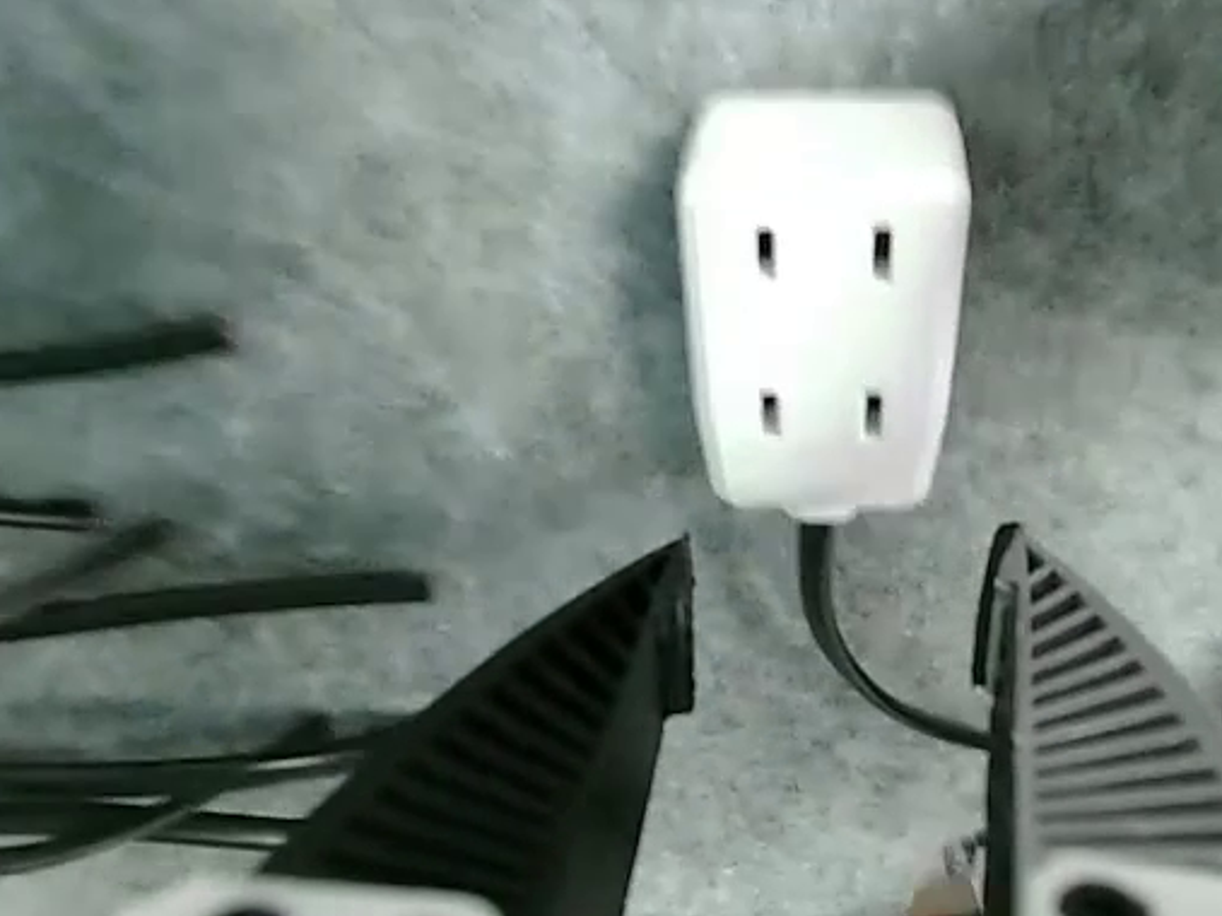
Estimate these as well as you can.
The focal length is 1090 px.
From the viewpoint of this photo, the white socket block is 118 mm away.
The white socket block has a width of 30 mm.
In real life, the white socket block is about 54 mm long.
